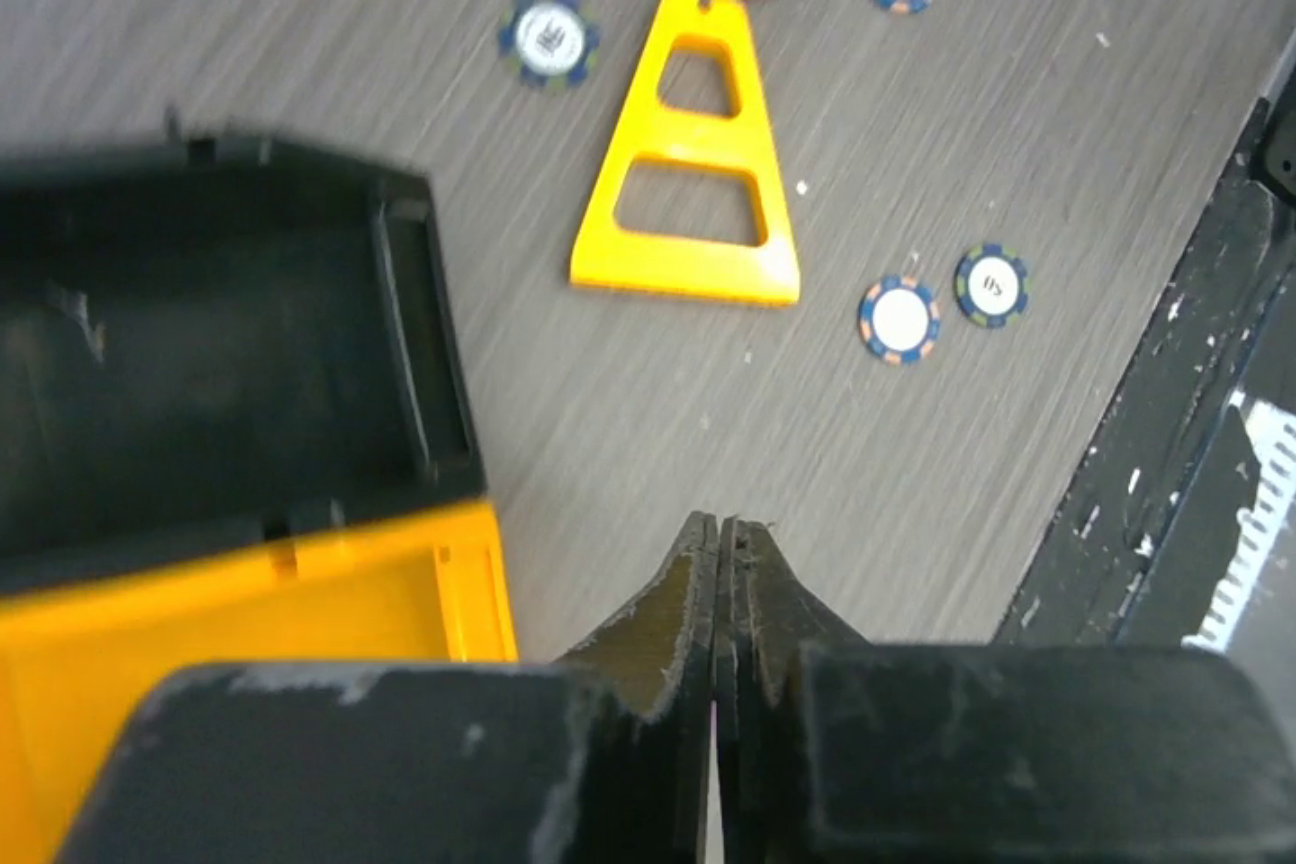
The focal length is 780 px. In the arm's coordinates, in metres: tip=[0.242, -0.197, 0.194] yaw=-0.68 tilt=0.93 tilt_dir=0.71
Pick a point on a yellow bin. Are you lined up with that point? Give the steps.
Yellow bin: pixel (386, 589)
Where the gripper would land, going straight down: (626, 493)
Error right in the picture ≈ -0.093 m
Error up in the picture ≈ -0.036 m
Picture right, in the arm's axes = (cos(yaw), sin(yaw)) = (cos(-0.68), sin(-0.68)) = (0.778, -0.629)
Picture up, in the arm's axes = (-sin(yaw), cos(yaw)) = (0.629, 0.778)
Move = error right * picture right + error up * picture up = -0.093 * (0.778, -0.629) + (-0.036) * (0.629, 0.778) = (-0.095, 0.030) m
Goal = tip + move = (0.242, -0.197) + (-0.095, 0.030) = (0.147, -0.167) m
Distance to move = sqrt((-0.095)^2 + 0.030^2) = 0.100 m
Lined up (within 0.02 m)? 0.100 >= 0.02, so no
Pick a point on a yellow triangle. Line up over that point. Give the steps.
Yellow triangle: pixel (666, 135)
Where the gripper would land, going straight down: (626, 493)
Error right in the picture ≈ 0.013 m
Error up in the picture ≈ 0.147 m
Picture right, in the arm's axes = (cos(yaw), sin(yaw)) = (cos(-0.68), sin(-0.68)) = (0.778, -0.629)
Picture up, in the arm's axes = (-sin(yaw), cos(yaw)) = (0.629, 0.778)
Move = error right * picture right + error up * picture up = 0.013 * (0.778, -0.629) + 0.147 * (0.629, 0.778) = (0.103, 0.106) m
Goal = tip + move = (0.242, -0.197) + (0.103, 0.106) = (0.345, -0.091) m
Distance to move = sqrt(0.103^2 + 0.106^2) = 0.148 m
Lined up before moving (within 0.02 m)? 0.148 >= 0.02, so no
